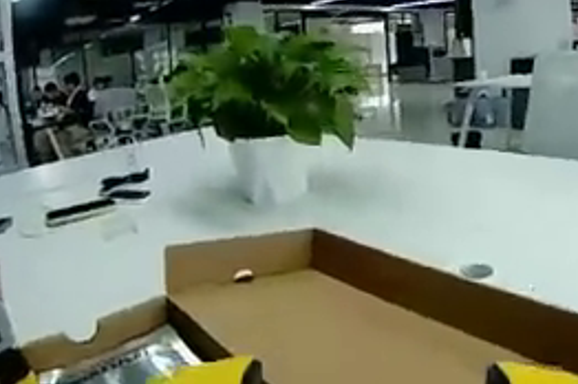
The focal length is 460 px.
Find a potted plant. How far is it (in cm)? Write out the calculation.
Pixel: (274, 93)
Endpoints: (226, 139), (342, 52)
Apparent size = √((342 − 226)² + (139 − 52)²) = 145 px
Actual size ≈ 25.8 cm
Distance from the camera = focal length × actual size / apparent size = 460 × 25.8 / 145 = 81.8 cm
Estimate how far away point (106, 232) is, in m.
0.740
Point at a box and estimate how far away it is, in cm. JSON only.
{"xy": [373, 343], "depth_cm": 29.6}
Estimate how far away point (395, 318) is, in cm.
33.8
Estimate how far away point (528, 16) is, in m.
5.148
